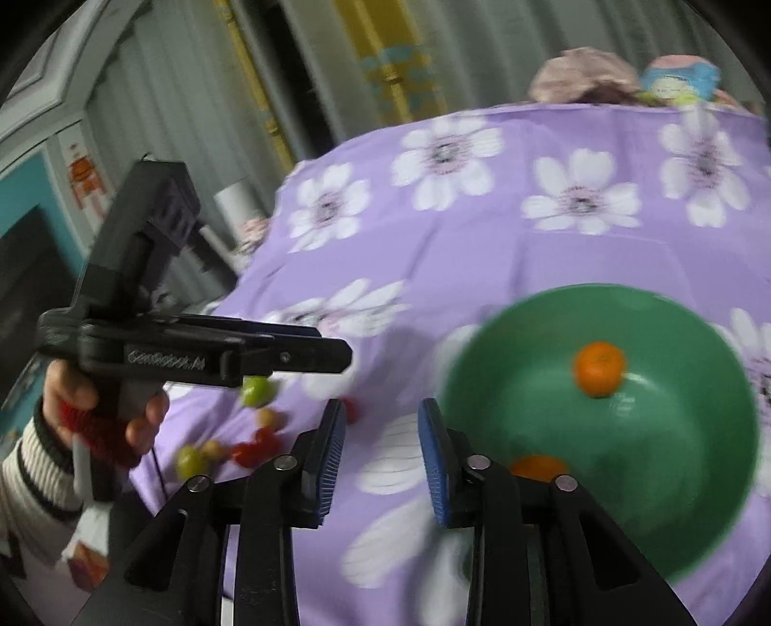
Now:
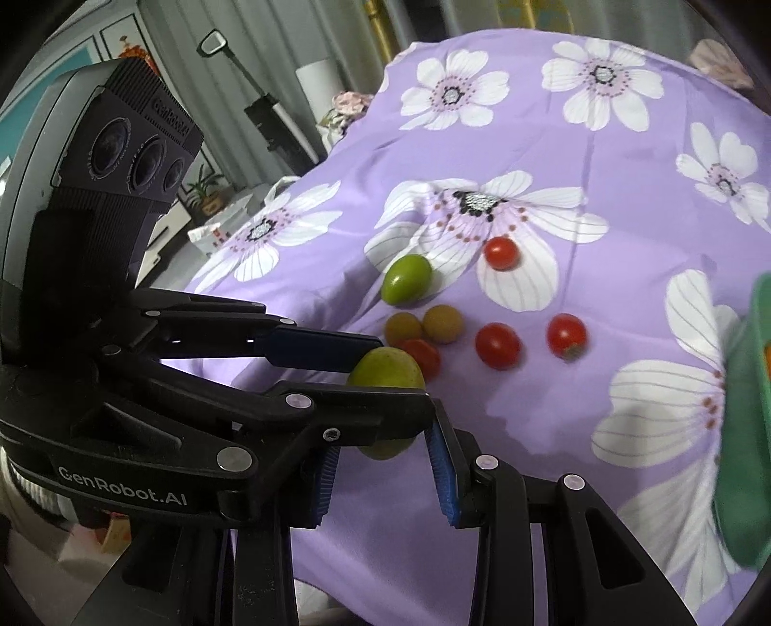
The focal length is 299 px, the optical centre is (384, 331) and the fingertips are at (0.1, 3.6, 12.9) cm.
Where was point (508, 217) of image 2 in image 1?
[324, 330]
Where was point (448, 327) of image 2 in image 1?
[273, 418]
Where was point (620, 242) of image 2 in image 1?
[404, 326]
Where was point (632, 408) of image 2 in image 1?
[384, 452]
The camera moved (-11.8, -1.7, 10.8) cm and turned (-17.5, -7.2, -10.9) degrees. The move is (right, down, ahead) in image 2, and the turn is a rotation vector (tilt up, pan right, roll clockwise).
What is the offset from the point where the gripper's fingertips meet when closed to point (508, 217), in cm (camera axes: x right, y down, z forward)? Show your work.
In image 1: (324, 330)
Lens distortion: too large to triangulate
Estimated depth ≈ 21.6 cm
Right of the camera ≈ 10.1 cm
Down from the camera ≈ -9.3 cm
Offset = (right, down, depth) − fingertips = (10.1, -9.3, 21.6) − (0.1, 3.6, 12.9) = (10.0, -12.9, 8.7) cm
Would the fingertips close on that exact spot? no
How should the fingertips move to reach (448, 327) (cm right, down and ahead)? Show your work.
In image 1: (273, 418)
Lens distortion: too large to triangulate
Estimated depth ≈ 17.9 cm
Right of the camera = (x − centre x) × depth / focal length = (448 − 384) × 17.9 / 299 = 3.8 cm
Down from the camera = (y − centre y) × depth / focal length = (327 − 331) × 17.9 / 299 = -0.2 cm
Offset = (right, down, depth) − fingertips = (3.8, -0.2, 17.9) − (0.1, 3.6, 12.9) = (3.7, -3.8, 5.0) cm
Would the fingertips close on that exact spot? no
